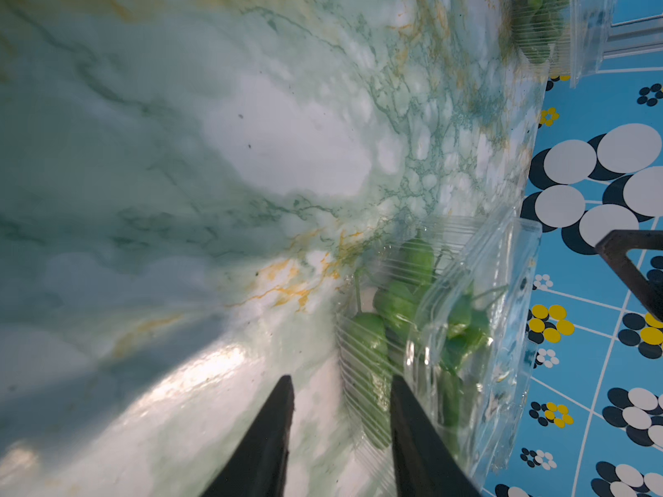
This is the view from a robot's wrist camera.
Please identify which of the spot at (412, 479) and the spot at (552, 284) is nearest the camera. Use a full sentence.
Comparing the spot at (412, 479) and the spot at (552, 284), the smaller distance from the camera belongs to the spot at (412, 479).
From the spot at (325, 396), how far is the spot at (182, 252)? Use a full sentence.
The spot at (325, 396) and the spot at (182, 252) sit about 4.6 inches from each other.
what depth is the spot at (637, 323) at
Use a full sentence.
The spot at (637, 323) has a depth from the camera of 19.2 inches.
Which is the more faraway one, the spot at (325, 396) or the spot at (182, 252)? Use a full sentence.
Out of the spot at (325, 396) and the spot at (182, 252), the one further from the camera is the spot at (325, 396).
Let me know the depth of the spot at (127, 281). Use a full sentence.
Measured from the camera, the spot at (127, 281) is 3.1 inches away.
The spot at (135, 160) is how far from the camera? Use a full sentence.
From where the picture was taken, the spot at (135, 160) is about 2.9 inches away.
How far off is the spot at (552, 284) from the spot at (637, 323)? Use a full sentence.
The direct distance between the spot at (637, 323) and the spot at (552, 284) works out to 5.2 inches.
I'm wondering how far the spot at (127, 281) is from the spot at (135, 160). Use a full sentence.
A straight line from the spot at (135, 160) to the spot at (127, 281) would be 1.2 inches long.
